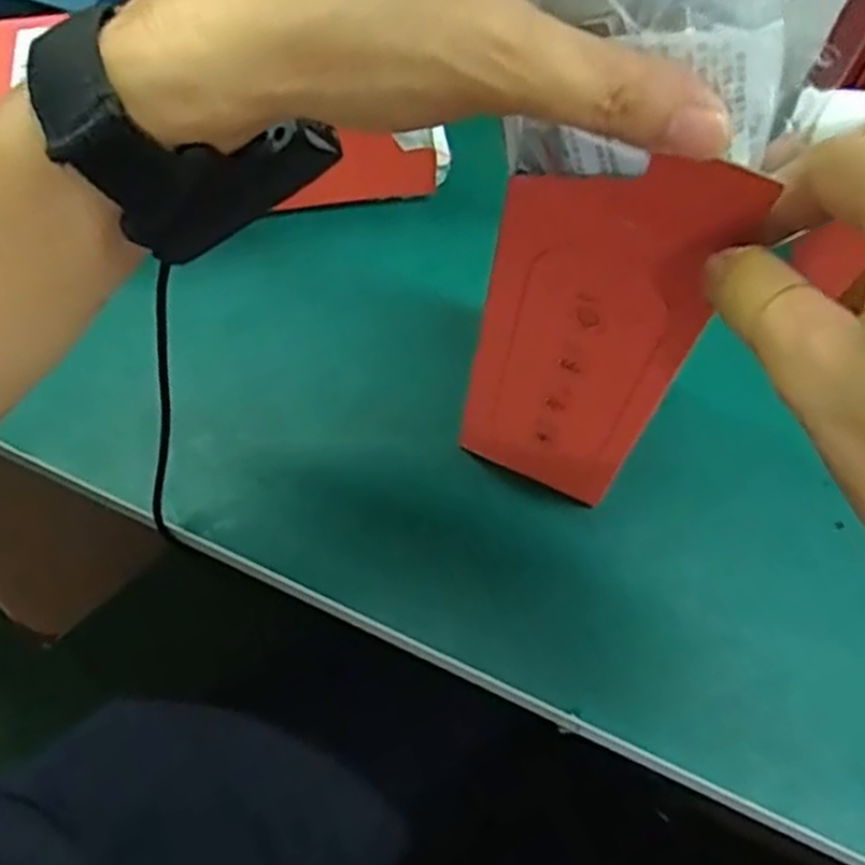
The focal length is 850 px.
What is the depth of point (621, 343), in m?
0.307
